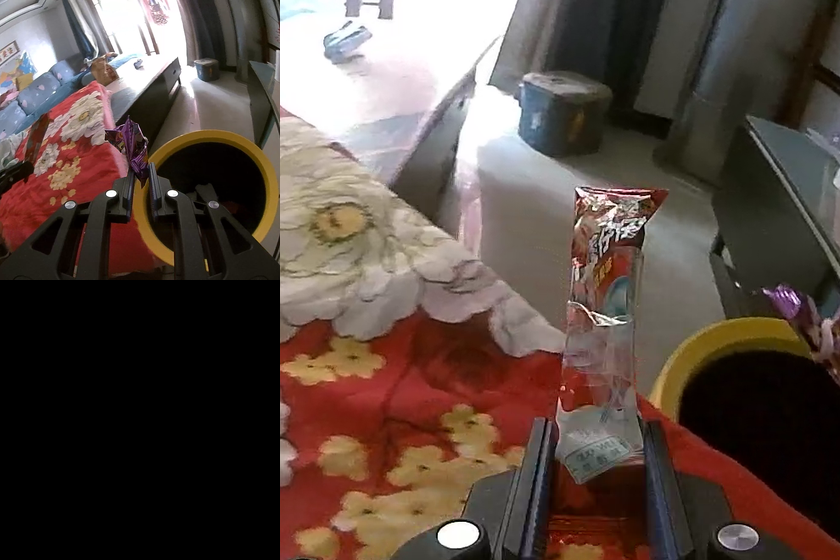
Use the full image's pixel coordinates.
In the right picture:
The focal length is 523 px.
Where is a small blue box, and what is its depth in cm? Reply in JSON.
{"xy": [564, 120], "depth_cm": 171.1}
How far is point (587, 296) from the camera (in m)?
0.13
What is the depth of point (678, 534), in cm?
8.1
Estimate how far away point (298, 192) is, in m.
0.30
